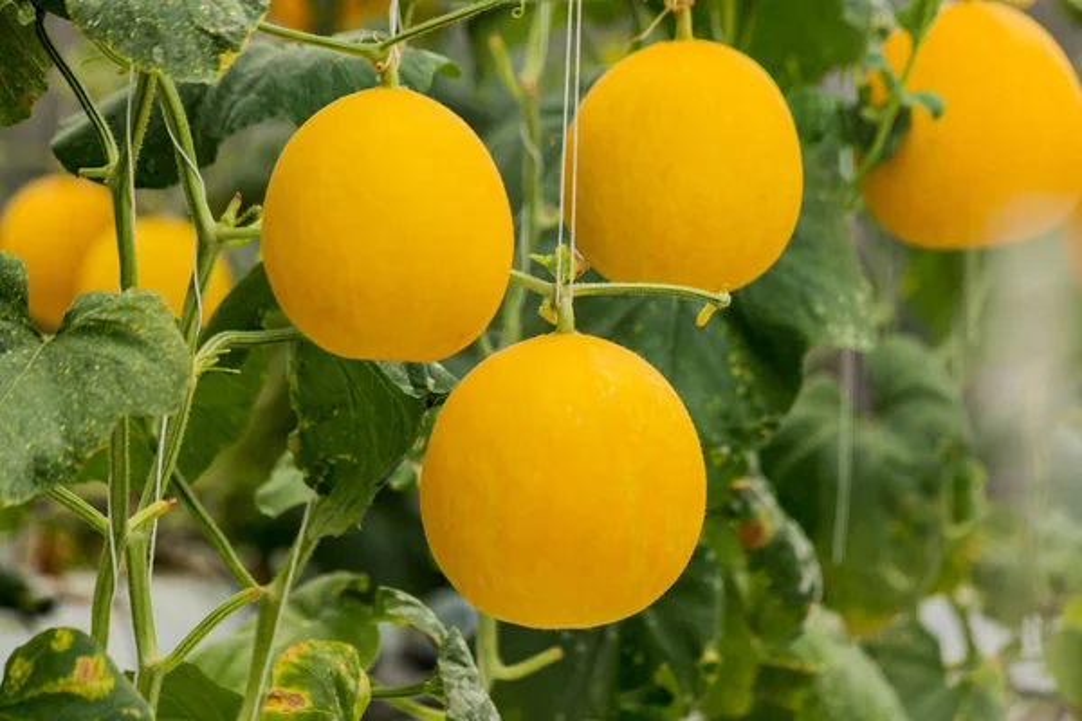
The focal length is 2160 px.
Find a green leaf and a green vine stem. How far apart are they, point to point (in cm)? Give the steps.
Green leaf: pixel (244, 101), depth ≈ 128.4 cm
Green vine stem: pixel (624, 291), depth ≈ 106.7 cm
Offset in the image plane ≈ 24.8 cm
Depth offset = 128.4 − 106.7 = 21.7 cm
Total distance = √(offset in the image plane² + depth offset²) = √(24.8² + 21.7²) = 33.0 cm
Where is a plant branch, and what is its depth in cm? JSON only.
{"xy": [80, 92], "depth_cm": 109.0}
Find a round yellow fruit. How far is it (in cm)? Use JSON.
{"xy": [561, 485], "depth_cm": 101.8}
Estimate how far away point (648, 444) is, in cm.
103.0
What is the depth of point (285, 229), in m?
1.01
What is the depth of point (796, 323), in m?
1.48
